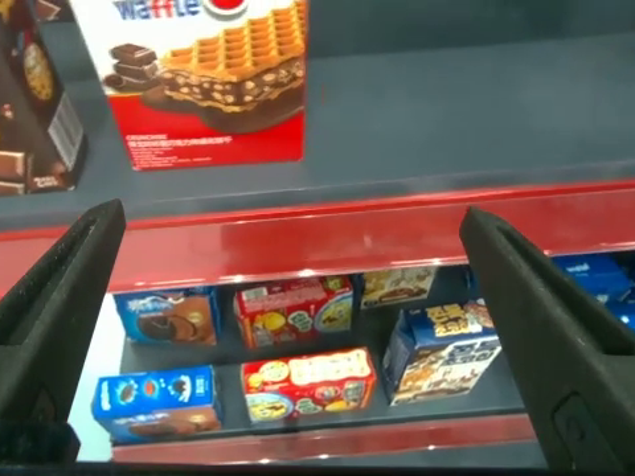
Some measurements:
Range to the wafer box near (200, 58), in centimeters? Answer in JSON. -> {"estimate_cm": 16.7}
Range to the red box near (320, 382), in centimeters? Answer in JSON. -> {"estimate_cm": 41.7}
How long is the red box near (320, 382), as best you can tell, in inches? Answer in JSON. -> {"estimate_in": 5.0}
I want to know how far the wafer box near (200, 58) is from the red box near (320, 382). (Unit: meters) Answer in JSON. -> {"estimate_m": 0.335}
